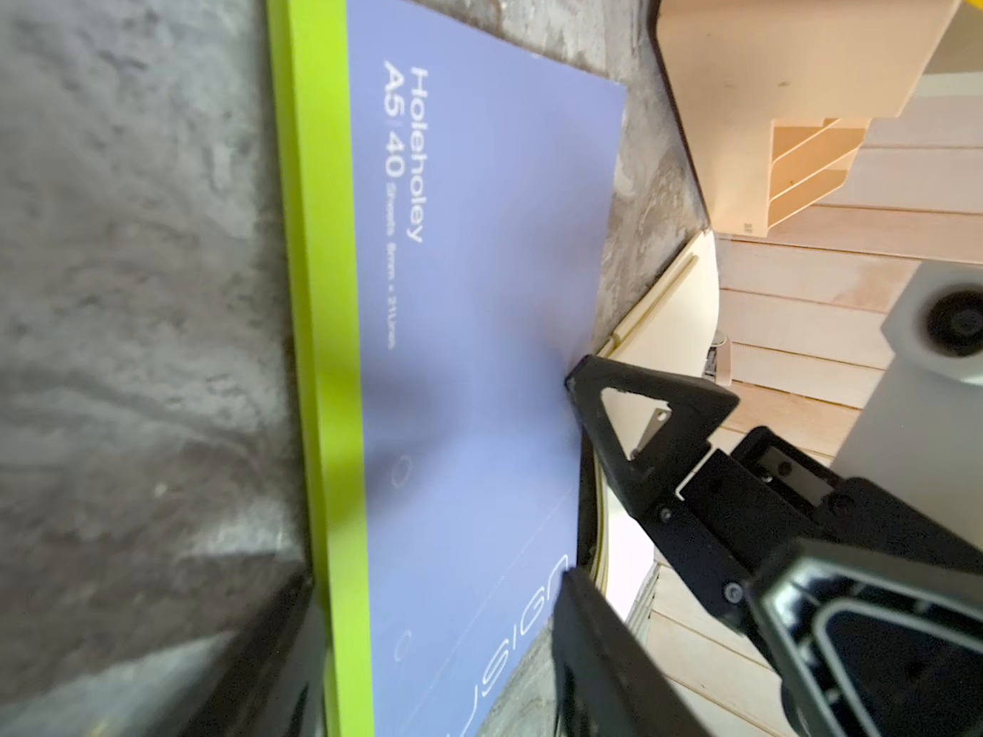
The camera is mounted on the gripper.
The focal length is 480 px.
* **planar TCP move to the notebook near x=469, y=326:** right: 0.8 centimetres, up: 3.1 centimetres
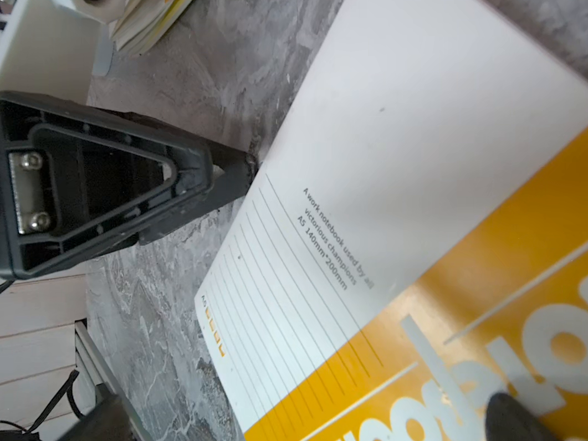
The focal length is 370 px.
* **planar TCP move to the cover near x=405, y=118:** right: 2.8 centimetres, up: 5.8 centimetres
